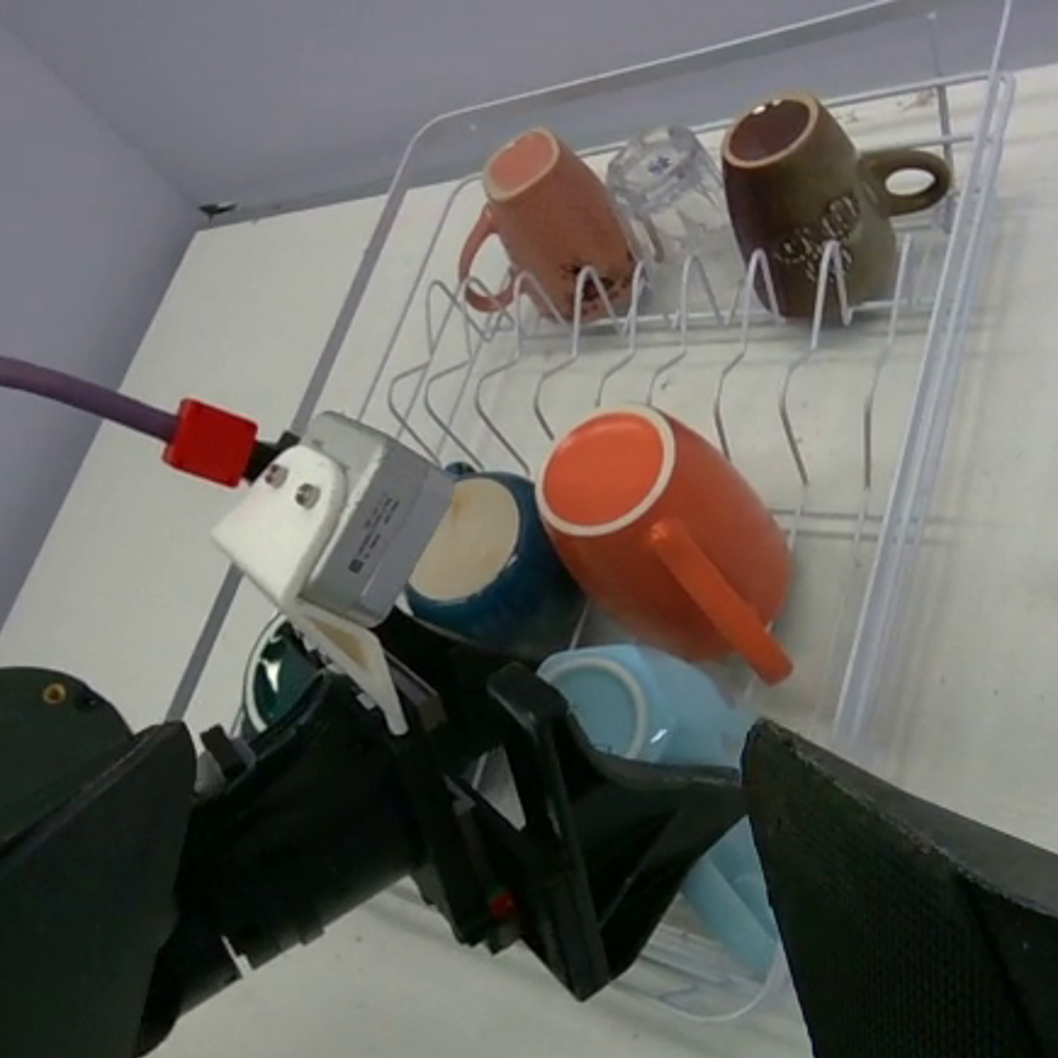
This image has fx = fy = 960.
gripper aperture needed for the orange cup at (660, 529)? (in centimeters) 7.2cm
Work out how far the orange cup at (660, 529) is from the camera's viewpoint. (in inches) 13.2in
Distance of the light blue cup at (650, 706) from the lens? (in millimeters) 295mm
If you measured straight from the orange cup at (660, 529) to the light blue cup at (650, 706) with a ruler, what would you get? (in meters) 0.071m
